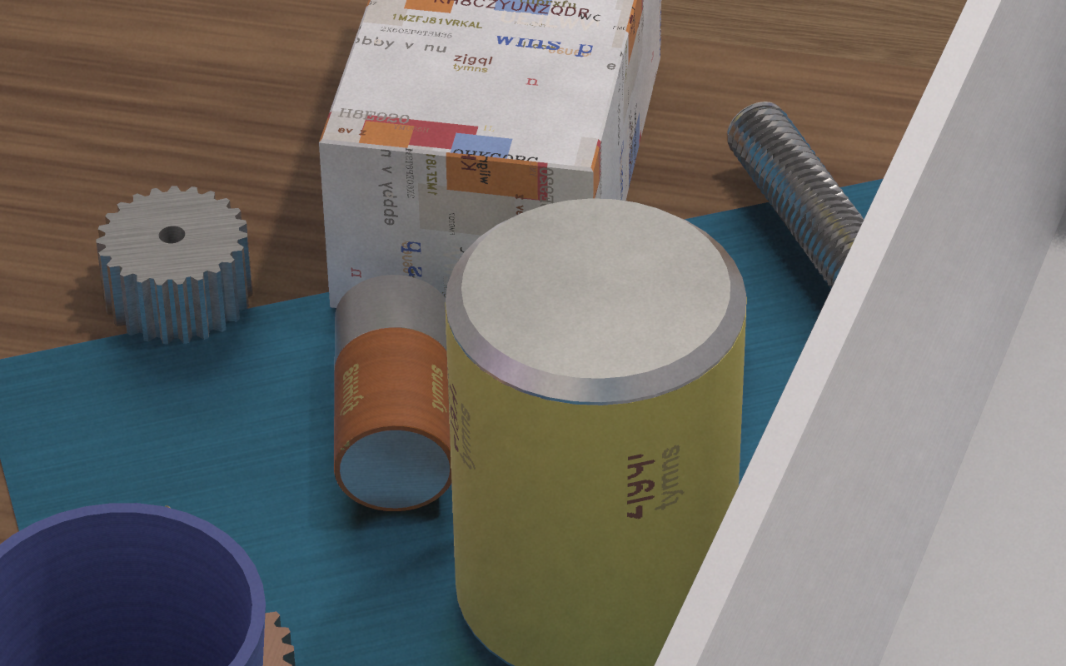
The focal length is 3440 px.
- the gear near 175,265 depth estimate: 981 mm
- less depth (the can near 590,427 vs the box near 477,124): the can
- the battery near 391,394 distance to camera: 926 mm
